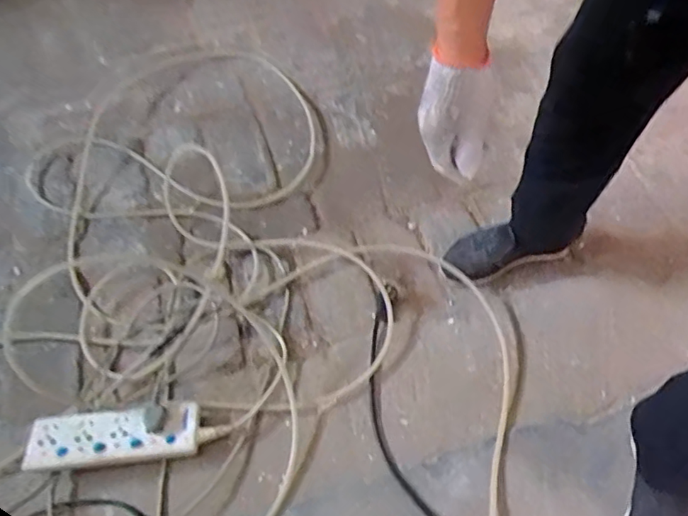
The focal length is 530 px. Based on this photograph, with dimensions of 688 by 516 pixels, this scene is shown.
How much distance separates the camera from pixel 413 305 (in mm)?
1001

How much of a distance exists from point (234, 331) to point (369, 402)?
288 millimetres

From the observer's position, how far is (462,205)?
3.737 ft

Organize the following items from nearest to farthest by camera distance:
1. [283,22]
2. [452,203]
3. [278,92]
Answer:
[452,203], [278,92], [283,22]

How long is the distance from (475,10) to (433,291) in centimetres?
60.0

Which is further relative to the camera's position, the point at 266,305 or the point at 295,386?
the point at 266,305

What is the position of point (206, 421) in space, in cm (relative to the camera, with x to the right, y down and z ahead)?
(-21.3, 25.4, 84.0)

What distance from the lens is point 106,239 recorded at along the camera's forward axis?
1131 mm

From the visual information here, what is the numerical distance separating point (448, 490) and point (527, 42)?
45.63 inches

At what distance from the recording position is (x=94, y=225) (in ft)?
3.752

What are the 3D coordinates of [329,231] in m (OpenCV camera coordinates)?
(-0.030, -0.056, 1.108)

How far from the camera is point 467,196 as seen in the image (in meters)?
1.152

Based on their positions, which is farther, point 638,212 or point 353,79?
point 353,79

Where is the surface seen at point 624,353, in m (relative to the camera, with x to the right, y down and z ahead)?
(0.484, 0.164, 0.881)

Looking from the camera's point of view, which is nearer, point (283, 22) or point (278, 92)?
point (278, 92)

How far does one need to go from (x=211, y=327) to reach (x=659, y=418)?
0.717 metres

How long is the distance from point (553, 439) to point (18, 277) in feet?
3.565

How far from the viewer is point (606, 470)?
0.767 meters

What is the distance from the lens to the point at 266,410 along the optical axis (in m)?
0.862

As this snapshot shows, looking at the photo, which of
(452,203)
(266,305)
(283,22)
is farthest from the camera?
(283,22)

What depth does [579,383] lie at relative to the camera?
2.803 ft

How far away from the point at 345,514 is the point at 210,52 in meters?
1.285

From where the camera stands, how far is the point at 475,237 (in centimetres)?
105.7
